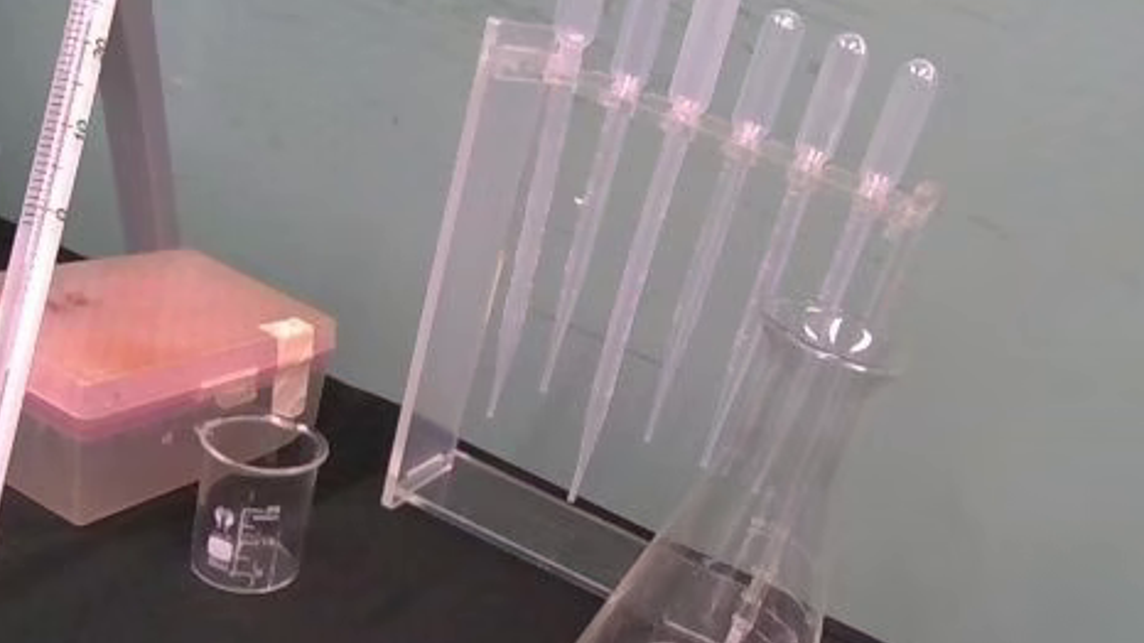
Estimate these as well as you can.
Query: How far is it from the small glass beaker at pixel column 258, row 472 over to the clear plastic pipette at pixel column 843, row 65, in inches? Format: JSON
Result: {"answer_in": 9}
